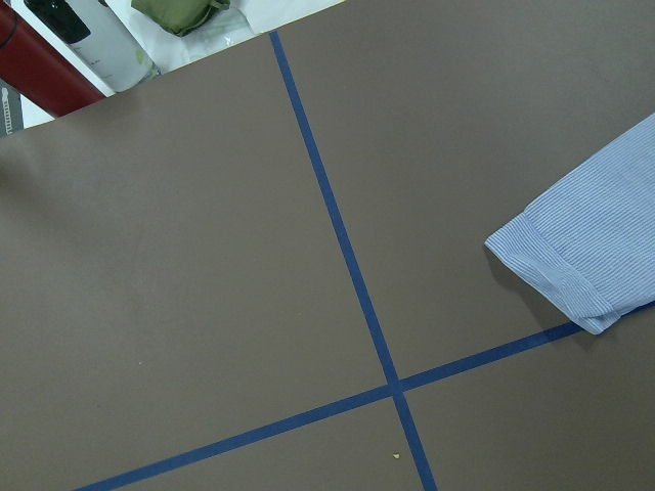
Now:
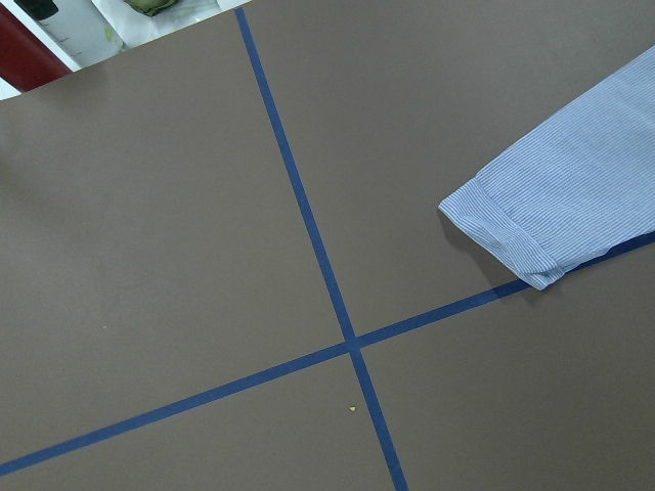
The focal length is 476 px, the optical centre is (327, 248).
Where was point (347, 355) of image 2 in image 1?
[390, 399]
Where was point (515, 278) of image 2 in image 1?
[568, 321]
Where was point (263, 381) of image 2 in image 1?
[303, 423]
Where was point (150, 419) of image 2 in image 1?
[188, 460]
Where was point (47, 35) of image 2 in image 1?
[79, 59]
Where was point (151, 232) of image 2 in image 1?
[187, 265]
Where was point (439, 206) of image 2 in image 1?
[486, 242]
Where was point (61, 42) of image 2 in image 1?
[93, 65]
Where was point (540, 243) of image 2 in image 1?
[595, 285]
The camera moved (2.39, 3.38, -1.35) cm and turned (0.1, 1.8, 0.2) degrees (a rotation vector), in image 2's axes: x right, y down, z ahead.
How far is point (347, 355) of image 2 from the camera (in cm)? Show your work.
Match in image 1: (390, 399)
Lens distortion: small
With the camera's turn undone = (390, 399) rotated by (-0.1, -1.8, -0.2) degrees = (375, 399)
Shift in y = 399 - 355 = 44 px
Pixels from centre = 399 - 248 = 151 px
Depth = (focal length · move down - pixels from centre · move ahead) / shift = (476 · 3.38 - 151 · (-1.35)) / 44 = (1608.88 - (-203.85)) / 44 = 1812.73 / 44 = 41.2 cm
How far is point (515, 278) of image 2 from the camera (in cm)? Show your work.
Match in image 1: (568, 321)
Lens distortion: small
With the camera's turn undone = (568, 321) rotated by (-0.1, -1.8, -0.2) degrees = (550, 320)
Shift in y = 320 - 278 = 42 px
Pixels from centre = 320 - 248 = 72 px
Depth = (focal length · move down - pixels from centre · move ahead) / shift = (476 · 3.38 - 72 · (-1.35)) / 42 = (1608.88 - (-97.2)) / 42 = 1706.08 / 42 = 40.6 cm
